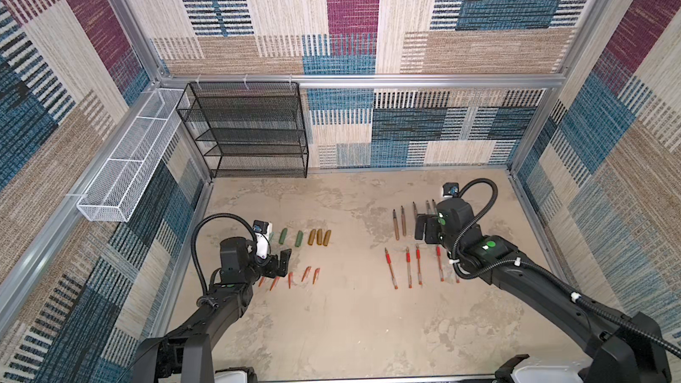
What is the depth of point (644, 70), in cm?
70.4
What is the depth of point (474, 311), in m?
0.89
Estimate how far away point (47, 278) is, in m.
0.60
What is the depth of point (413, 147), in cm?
119.9
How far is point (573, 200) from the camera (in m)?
0.95
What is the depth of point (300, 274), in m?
0.96
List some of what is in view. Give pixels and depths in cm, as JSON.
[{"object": "white wire mesh basket", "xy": [114, 192], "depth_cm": 71.9}, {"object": "black wire mesh shelf", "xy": [243, 129], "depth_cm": 111.3}]
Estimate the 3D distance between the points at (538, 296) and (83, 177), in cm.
90.0
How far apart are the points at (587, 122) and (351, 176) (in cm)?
73.7
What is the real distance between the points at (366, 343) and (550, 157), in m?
0.83
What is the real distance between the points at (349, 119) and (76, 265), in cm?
82.9
